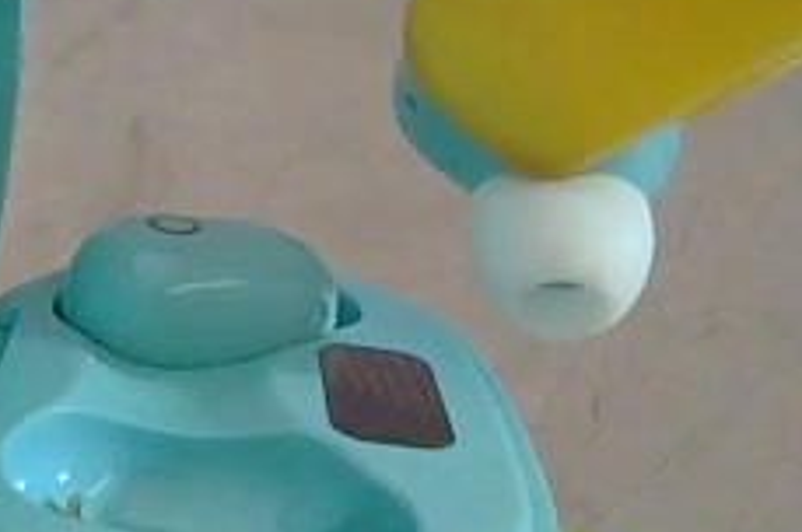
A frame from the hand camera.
Operator: If a plate must go to the left of both the seated earbud at 180,292 and the held earbud at 565,243 in the image, which one must it go beside, the held earbud at 565,243 or the seated earbud at 180,292?
Robot: the seated earbud
Operator: With x increasing toward the image's left edge, which of the seated earbud at 180,292 or the held earbud at 565,243 has the smaller x?
Robot: the held earbud
